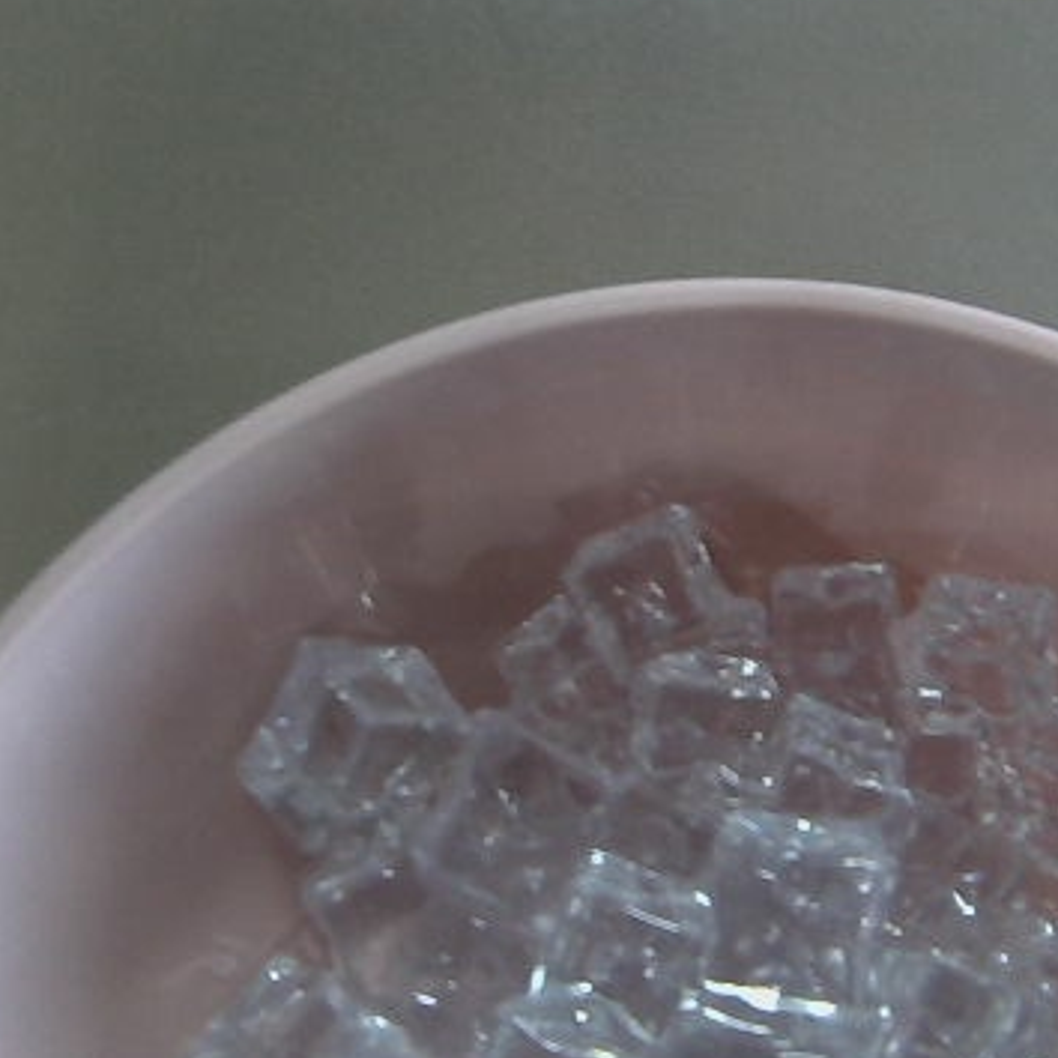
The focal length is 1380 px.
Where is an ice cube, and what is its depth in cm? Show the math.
Pixel: (351, 745)
Edges: (302, 848), (402, 647)
Size in the image = sqrt((402 - 302)^2 + (848 - 647)^2) = 225 px
Physical size ≈ 3.2 cm
Distance = focal length * physical size / size in the image = 1380 * 3.2 / 225 = 19.6 cm
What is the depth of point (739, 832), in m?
0.19
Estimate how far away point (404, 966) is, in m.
0.20
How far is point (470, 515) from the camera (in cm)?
19.5
